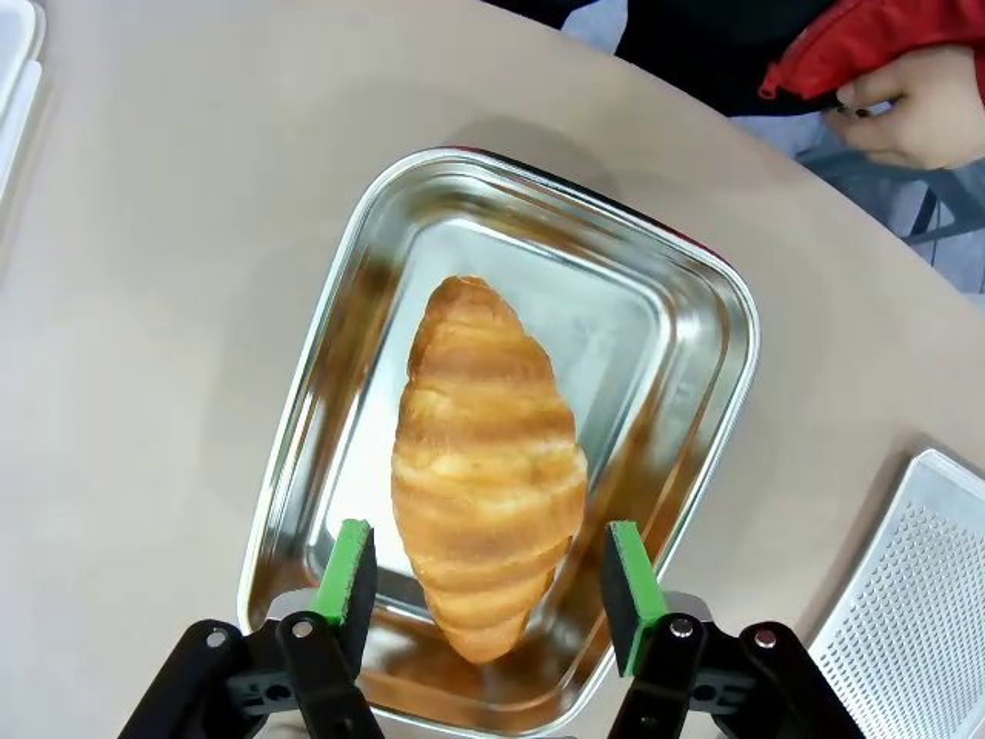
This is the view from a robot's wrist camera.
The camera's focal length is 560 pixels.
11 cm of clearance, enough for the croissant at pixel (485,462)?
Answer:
yes
